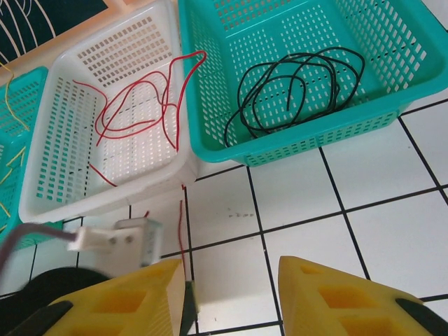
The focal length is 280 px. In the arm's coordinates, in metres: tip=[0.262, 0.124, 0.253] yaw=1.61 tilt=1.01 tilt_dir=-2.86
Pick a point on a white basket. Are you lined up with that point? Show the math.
White basket: pixel (42, 161)
Where the gripper would land if lowered vertically: (315, 305)
Offset right in the picture: about -0.356 m
Offset up in the picture: about 0.205 m
Picture right, in the arm's axes = (cos(yaw), sin(yaw)) = (cos(1.61), sin(1.61)) = (-0.039, 0.999)
Picture up, in the arm's axes = (-sin(yaw), cos(yaw)) = (-0.999, -0.039)
Move = offset right * picture right + offset up * picture up = -0.356 * (-0.039, 0.999) + 0.205 * (-0.999, -0.039) = (-0.191, -0.364) m
Target = tip + move = (0.262, 0.124) + (-0.191, -0.364) = (0.071, -0.240) m
Length of the move = sqrt((-0.191)^2 + (-0.364)^2) = 0.411 m
Lined up (within 0.02 m)? 0.411 >= 0.02, so no
